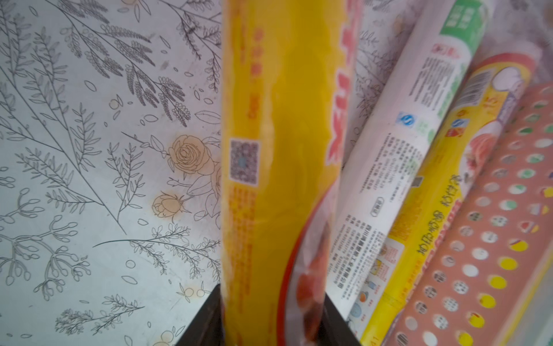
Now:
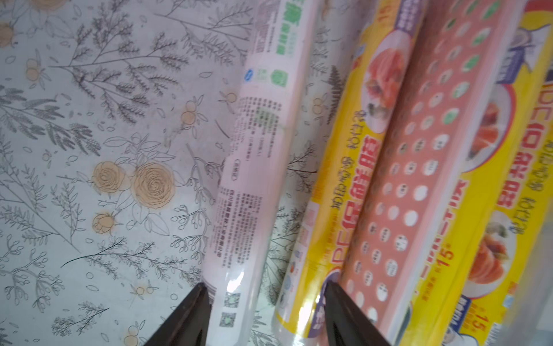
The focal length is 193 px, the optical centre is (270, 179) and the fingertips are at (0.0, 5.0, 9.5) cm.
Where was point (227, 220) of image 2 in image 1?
[357, 253]
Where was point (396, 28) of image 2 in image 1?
[497, 119]
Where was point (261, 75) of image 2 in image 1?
[422, 127]
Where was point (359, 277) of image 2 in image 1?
[425, 318]
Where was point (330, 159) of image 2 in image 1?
[420, 207]
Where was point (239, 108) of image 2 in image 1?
[390, 147]
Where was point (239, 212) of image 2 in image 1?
[370, 248]
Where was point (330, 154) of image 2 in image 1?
[420, 202]
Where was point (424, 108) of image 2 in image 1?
[501, 191]
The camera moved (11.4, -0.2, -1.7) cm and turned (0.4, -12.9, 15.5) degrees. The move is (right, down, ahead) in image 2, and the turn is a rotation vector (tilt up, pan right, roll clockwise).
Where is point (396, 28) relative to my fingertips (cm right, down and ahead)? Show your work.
Same point in image 1: (497, 119)
Lens distortion: small
Corrected for the turn = (497, 119) rotated by (-0.4, 12.9, -15.5) degrees = (600, 11)
Parallax in x = 600 - 396 = 204 px
Pixels from centre = 600 - 270 = 330 px
Depth = (focal length * move right - pixels from centre * move ahead) / parallax = (193 * 11.4 - 330 * (-1.7)) / 204 = (2200.2 - (-561)) / 204 = 2761.2 / 204 = 13.5 cm
Right of the camera ≈ 8.8 cm
Down from the camera ≈ -9.8 cm
Offset = (right, down, depth) - fingertips = (8.8, -9.8, 13.5) - (0.0, 5.0, 9.5) = (8.8, -14.8, 4.0) cm
Between the fingers? no
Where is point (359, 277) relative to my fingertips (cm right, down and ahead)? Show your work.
Same point in image 1: (425, 318)
Lens distortion: small
Corrected for the turn = (425, 318) rotated by (-0.4, 12.9, -15.5) degrees = (561, 293)
Parallax in x = 561 - 359 = 202 px
Pixels from centre = 561 - 270 = 291 px
Depth = (focal length * move right - pixels from centre * move ahead) / parallax = (193 * 11.4 - 291 * (-1.7)) / 202 = (2200.2 - (-494.7)) / 202 = 2694.9 / 202 = 13.3 cm
Right of the camera ≈ 6.2 cm
Down from the camera ≈ 6.4 cm
Offset = (right, down, depth) - fingertips = (6.2, 6.4, 13.3) - (0.0, 5.0, 9.5) = (6.2, 1.4, 3.8) cm
Between the fingers? no
